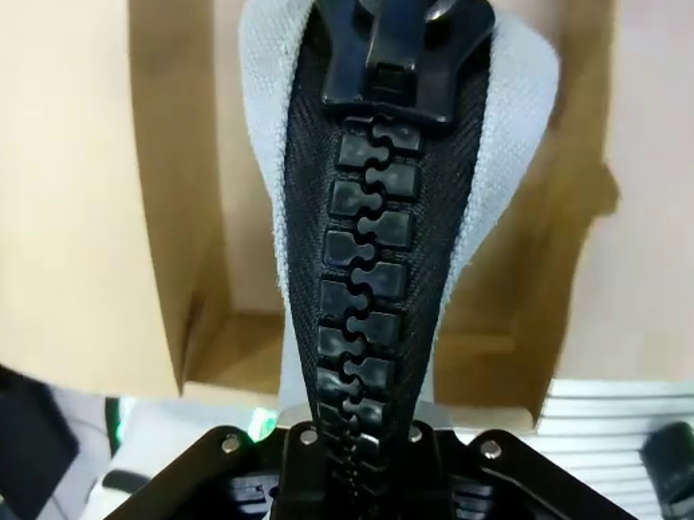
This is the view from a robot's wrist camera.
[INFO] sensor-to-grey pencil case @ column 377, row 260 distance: 7.9 centimeters.
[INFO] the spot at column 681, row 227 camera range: 24.9 centimeters.
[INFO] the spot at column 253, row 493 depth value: 9.7 centimeters.
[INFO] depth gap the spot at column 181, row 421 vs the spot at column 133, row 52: 26.8 centimeters.
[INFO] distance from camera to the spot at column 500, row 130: 8.0 centimeters.
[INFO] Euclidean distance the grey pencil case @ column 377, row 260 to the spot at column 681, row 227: 26.3 centimeters.
